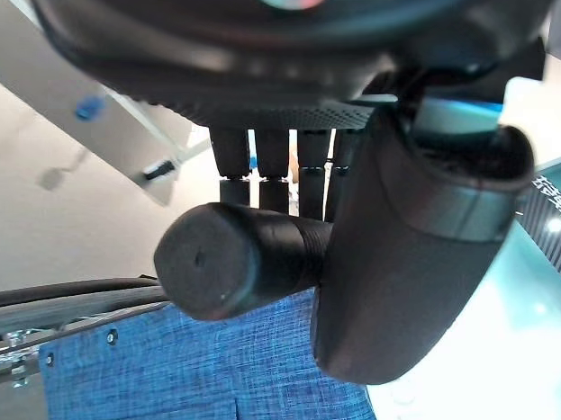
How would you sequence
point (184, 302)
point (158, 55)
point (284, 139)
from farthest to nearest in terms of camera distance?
point (284, 139)
point (184, 302)
point (158, 55)

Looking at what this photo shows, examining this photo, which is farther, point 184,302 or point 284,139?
point 284,139

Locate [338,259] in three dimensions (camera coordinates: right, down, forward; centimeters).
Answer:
(1.5, 1.3, 7.2)

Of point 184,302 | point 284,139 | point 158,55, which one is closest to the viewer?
point 158,55

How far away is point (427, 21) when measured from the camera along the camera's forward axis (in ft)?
0.132

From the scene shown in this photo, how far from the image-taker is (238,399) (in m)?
0.232

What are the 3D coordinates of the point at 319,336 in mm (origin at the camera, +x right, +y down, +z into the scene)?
(12, 41, 86)

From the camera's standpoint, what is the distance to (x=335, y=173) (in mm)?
135

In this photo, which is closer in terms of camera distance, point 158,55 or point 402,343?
point 158,55

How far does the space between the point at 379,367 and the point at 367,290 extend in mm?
33

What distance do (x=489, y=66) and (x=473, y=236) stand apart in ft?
0.103

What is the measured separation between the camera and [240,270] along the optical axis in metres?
0.063

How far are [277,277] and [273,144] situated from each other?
0.271 ft

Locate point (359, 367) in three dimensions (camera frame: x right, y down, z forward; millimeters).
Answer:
(25, 49, 82)

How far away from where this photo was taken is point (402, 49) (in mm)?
44

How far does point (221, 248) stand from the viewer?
0.211ft

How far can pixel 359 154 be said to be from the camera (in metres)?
0.062

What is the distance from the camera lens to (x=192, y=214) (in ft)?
0.230

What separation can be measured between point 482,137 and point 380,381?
0.078 meters

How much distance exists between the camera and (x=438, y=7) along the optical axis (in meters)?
0.039

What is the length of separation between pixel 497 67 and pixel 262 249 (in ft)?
0.193

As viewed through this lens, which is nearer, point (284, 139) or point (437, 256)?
point (437, 256)

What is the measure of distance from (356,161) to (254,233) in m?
0.030
